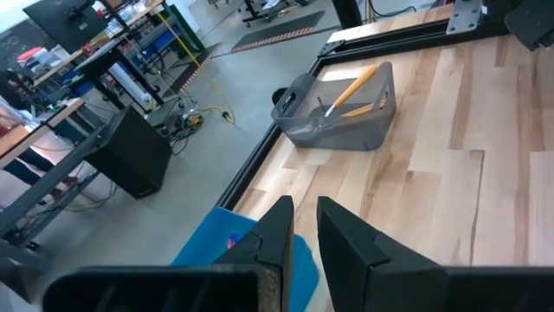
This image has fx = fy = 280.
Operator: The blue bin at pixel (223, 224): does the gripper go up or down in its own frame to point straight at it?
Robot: Down.
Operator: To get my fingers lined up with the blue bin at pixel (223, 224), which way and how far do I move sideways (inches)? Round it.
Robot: 4 in to the left.
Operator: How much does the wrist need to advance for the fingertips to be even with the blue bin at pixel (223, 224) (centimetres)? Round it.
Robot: 27 cm.
